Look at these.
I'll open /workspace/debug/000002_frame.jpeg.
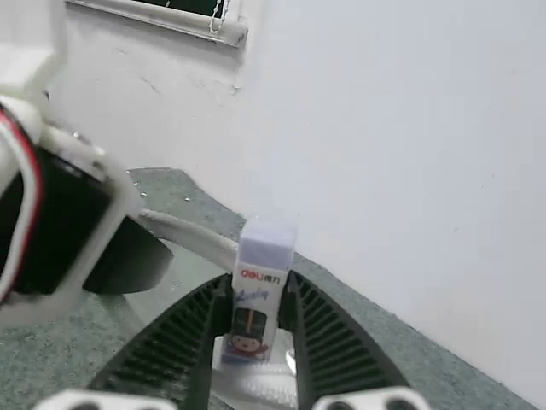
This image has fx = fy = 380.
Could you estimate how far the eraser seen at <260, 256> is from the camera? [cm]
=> 11.9
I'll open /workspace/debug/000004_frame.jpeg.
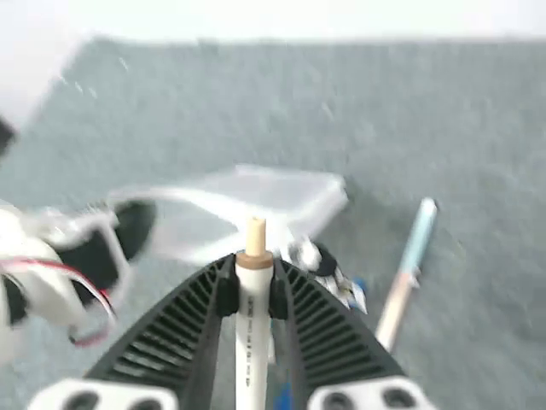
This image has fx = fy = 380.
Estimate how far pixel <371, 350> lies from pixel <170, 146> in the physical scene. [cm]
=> 59.3
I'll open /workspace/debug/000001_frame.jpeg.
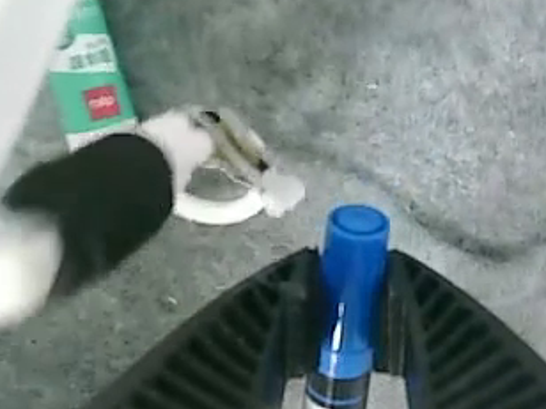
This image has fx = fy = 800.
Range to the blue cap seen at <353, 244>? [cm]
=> 12.7
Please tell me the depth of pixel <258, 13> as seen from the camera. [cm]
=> 23.2
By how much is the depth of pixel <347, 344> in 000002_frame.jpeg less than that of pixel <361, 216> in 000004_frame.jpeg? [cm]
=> 35.8
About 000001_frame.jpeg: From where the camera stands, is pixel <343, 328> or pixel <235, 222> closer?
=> pixel <343, 328>
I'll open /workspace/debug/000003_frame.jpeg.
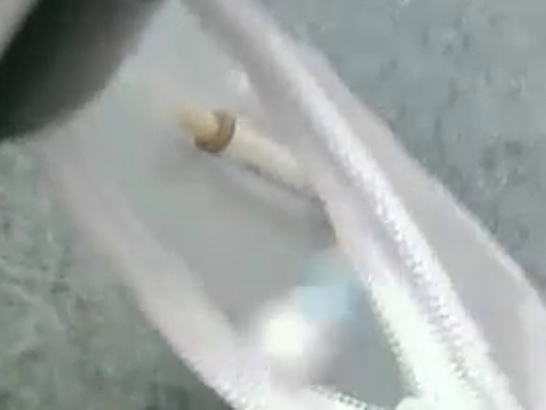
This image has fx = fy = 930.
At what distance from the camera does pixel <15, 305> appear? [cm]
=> 27.9
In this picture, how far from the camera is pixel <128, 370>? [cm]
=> 27.7
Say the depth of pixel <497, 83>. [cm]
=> 46.1
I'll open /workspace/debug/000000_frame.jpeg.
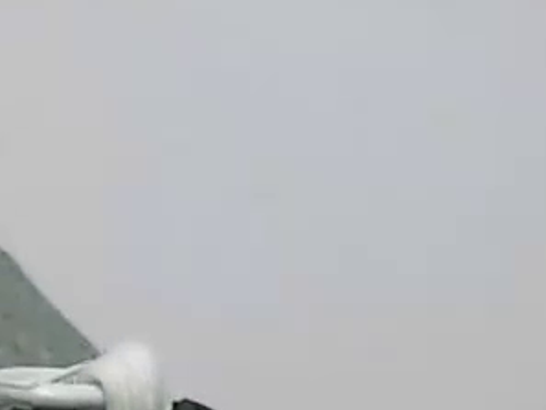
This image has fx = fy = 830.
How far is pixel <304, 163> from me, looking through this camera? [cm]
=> 49.5
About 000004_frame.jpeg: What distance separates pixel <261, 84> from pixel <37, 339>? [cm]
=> 48.6
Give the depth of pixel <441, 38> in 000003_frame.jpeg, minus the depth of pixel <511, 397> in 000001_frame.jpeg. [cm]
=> 36.8
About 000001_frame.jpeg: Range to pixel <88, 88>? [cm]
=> 24.2
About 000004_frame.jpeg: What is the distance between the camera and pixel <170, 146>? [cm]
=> 63.2
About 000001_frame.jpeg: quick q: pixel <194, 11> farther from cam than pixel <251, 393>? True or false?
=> True.
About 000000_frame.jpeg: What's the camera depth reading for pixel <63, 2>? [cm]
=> 54.5
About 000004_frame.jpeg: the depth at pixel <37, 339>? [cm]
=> 47.8
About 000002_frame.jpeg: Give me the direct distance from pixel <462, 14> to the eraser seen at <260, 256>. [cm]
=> 45.6
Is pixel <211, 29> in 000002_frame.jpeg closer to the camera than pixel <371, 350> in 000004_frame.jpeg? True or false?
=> False.
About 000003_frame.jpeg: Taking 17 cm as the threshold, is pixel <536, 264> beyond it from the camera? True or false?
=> True.
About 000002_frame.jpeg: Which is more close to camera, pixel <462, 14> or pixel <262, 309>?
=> pixel <262, 309>
